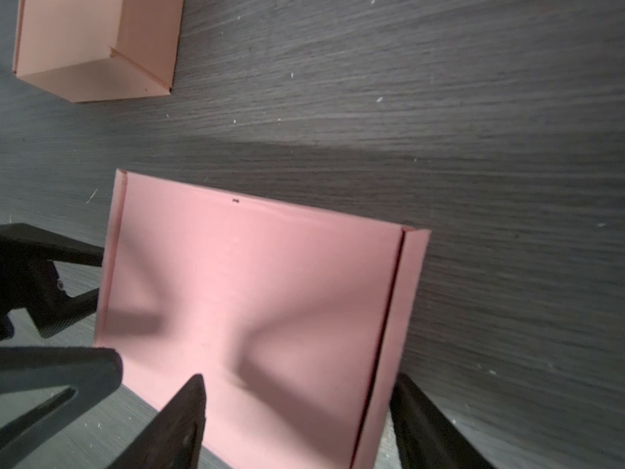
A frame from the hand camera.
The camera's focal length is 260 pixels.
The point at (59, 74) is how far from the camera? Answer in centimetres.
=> 19.0 cm
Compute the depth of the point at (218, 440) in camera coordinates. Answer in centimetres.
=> 10.5 cm
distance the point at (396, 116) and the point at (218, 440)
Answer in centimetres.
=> 15.3 cm
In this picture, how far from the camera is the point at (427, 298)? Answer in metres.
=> 0.116 m
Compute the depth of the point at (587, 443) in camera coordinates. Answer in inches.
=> 3.7 in
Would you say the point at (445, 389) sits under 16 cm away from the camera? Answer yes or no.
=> Yes
